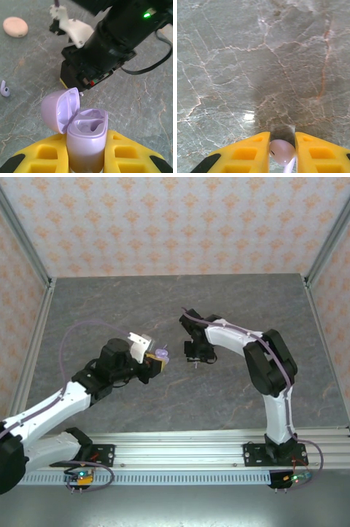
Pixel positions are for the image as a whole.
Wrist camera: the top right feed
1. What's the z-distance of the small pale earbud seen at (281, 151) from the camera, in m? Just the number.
0.088
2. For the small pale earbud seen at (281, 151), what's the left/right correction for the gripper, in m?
left: 0.001
